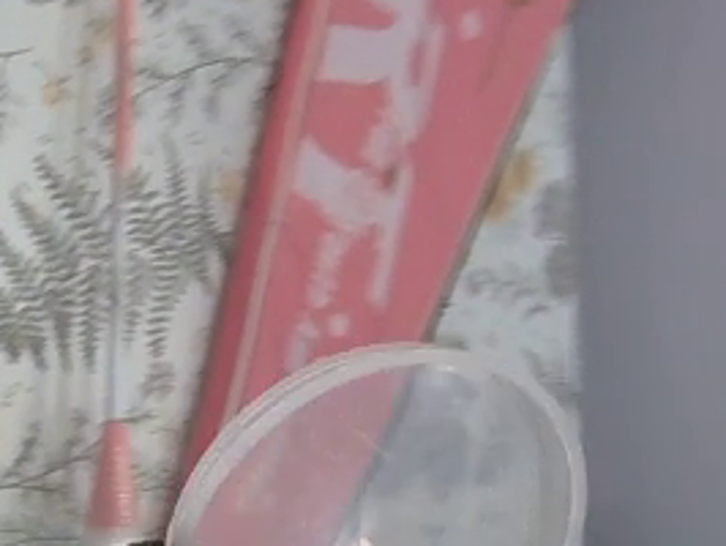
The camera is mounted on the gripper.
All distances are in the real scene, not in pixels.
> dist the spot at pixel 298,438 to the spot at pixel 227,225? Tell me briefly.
Best guess: 0.360 metres.
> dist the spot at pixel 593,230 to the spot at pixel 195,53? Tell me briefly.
Best guess: 0.443 metres.
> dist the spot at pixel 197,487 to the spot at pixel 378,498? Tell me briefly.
Best guess: 0.045 metres.
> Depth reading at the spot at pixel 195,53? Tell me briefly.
0.501 metres, roughly.
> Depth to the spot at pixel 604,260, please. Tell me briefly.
Depth: 0.867 metres.
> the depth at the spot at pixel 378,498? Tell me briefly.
0.176 metres or so.
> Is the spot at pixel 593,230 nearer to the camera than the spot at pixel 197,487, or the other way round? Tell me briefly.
The spot at pixel 197,487 is nearer.
